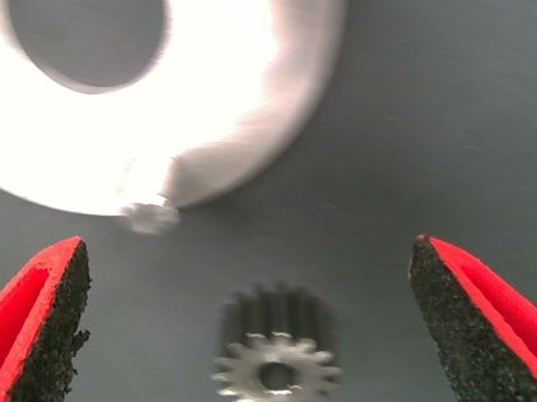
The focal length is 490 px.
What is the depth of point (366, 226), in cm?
16.6
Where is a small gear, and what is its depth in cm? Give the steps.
Pixel: (276, 364)
Endpoints: (225, 349), (328, 349)
Apparent size = 328 - 225 = 103 px
Physical size ≈ 3.4 cm
Distance from the camera = focal length × physical size / apparent size = 490 × 3.4 / 103 = 16.2 cm
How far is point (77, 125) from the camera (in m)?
0.150
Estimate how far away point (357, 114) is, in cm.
14.9
